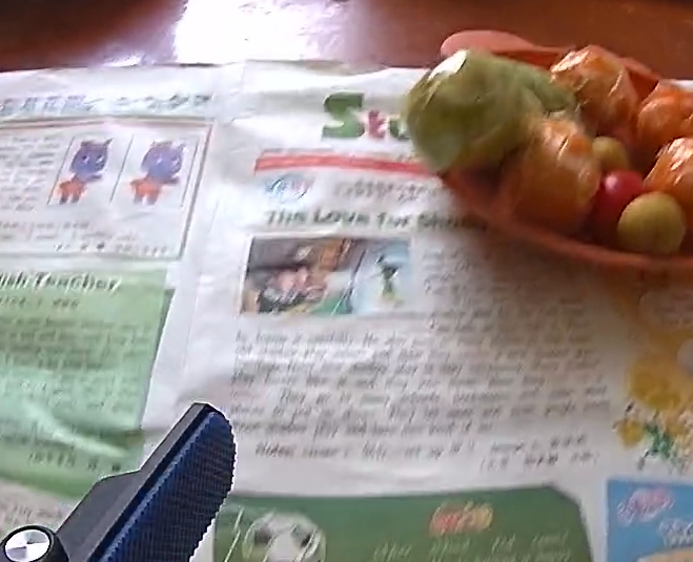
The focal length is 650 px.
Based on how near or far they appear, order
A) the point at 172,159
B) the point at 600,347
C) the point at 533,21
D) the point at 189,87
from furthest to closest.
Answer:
the point at 533,21, the point at 189,87, the point at 172,159, the point at 600,347

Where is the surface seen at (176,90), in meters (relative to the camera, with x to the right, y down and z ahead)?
(-0.084, -0.088, 0.294)

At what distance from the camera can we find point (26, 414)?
0.190 meters

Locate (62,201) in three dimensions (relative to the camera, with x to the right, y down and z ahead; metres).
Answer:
(-0.120, -0.031, 0.252)

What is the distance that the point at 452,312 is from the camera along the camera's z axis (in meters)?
0.218

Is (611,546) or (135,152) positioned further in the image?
(135,152)

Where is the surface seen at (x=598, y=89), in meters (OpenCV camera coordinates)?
(0.106, -0.082, 0.254)

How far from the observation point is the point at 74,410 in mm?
192

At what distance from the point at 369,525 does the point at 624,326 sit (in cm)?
11.4

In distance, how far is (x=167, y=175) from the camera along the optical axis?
262 mm

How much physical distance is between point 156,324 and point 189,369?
2.3 cm

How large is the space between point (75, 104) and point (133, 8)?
0.113 meters

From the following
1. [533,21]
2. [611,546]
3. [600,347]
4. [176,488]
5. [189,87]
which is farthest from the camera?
[533,21]

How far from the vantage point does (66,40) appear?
341 millimetres

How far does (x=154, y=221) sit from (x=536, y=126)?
0.149 m

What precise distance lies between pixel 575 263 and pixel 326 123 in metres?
0.124

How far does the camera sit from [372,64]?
1.057 feet

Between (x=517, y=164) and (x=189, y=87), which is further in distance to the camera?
(x=189, y=87)

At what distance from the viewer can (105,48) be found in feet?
1.092

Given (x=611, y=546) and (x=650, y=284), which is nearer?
(x=611, y=546)

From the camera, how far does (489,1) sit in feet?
1.246

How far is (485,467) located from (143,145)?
0.636 ft

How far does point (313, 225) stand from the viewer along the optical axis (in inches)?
9.58
